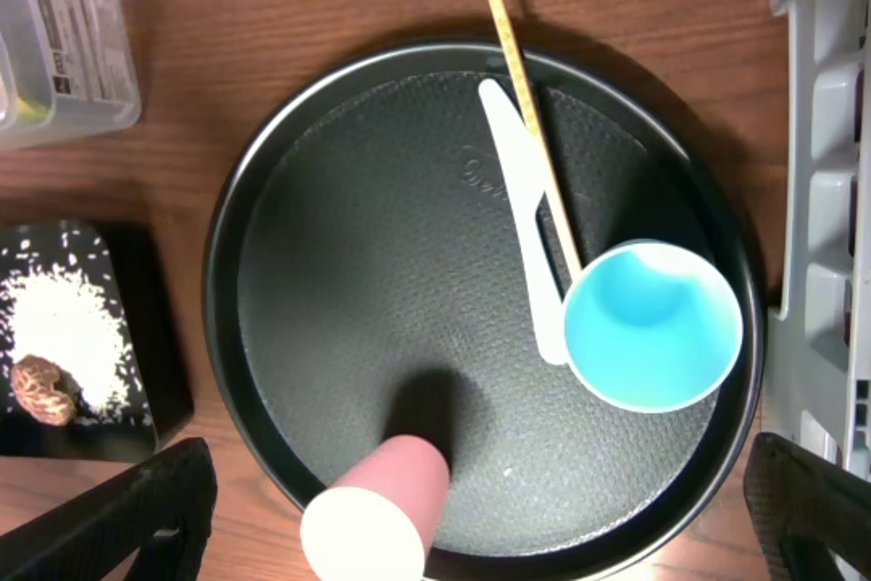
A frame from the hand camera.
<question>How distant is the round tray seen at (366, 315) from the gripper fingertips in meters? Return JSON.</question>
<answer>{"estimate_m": 0.274}</answer>
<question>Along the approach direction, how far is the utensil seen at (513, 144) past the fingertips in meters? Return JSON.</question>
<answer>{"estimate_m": 0.234}</answer>
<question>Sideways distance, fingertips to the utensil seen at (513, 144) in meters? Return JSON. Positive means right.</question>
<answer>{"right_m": 0.018}</answer>
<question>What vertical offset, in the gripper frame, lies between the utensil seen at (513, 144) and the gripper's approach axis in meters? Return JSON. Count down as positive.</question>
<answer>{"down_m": -0.021}</answer>
